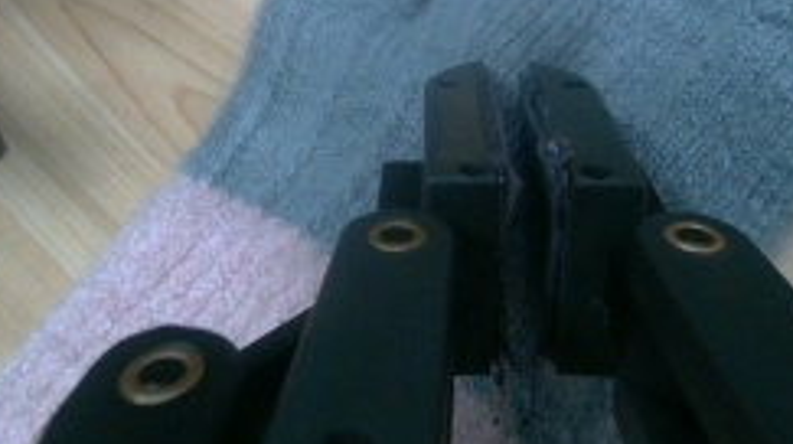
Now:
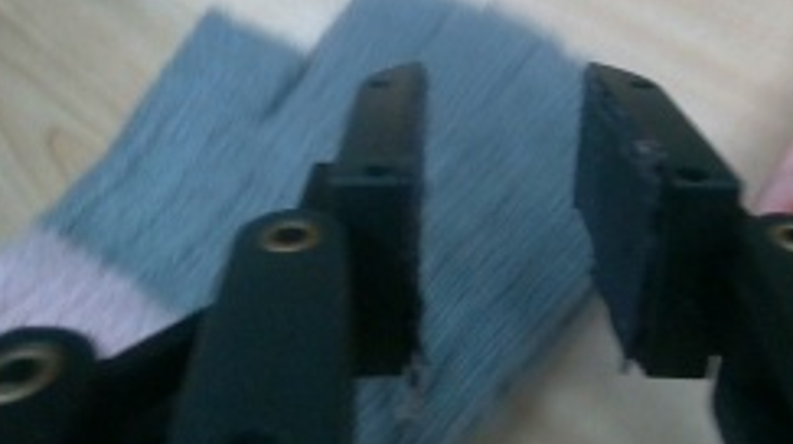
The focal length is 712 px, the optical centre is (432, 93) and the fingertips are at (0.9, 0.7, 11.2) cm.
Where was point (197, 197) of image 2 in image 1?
[358, 116]
